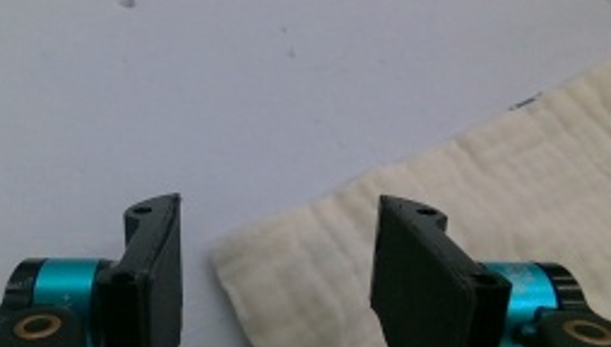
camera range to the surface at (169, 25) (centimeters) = 18
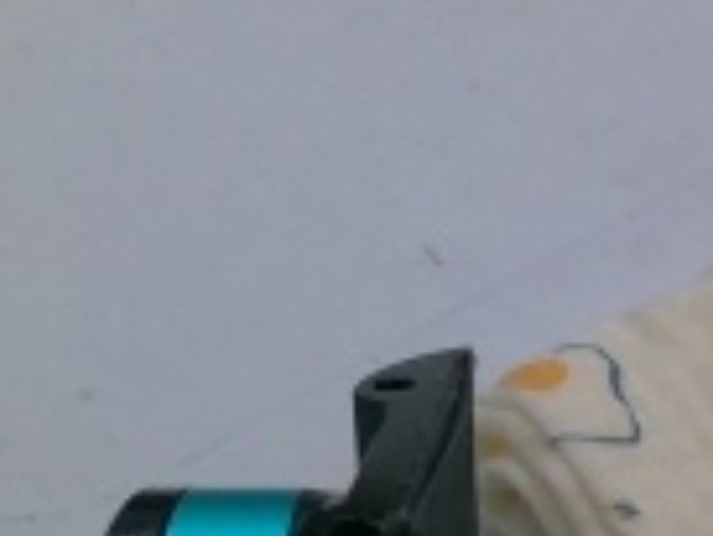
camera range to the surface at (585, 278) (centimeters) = 19
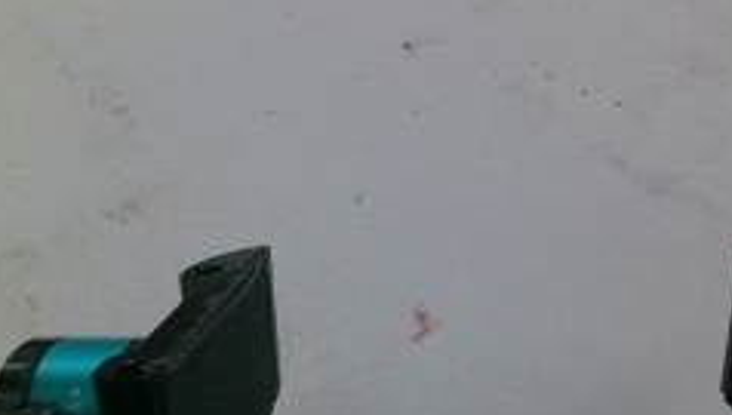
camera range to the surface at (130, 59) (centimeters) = 29
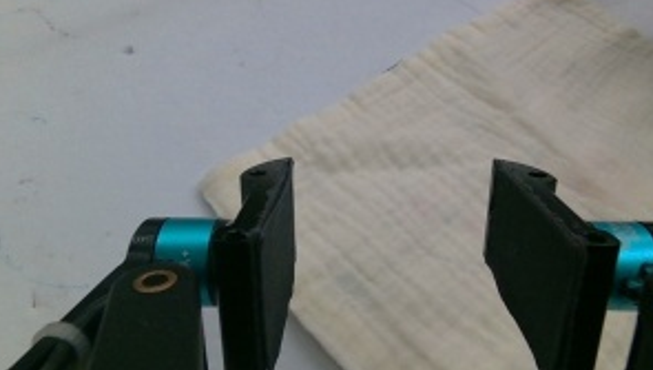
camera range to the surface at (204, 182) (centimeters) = 20
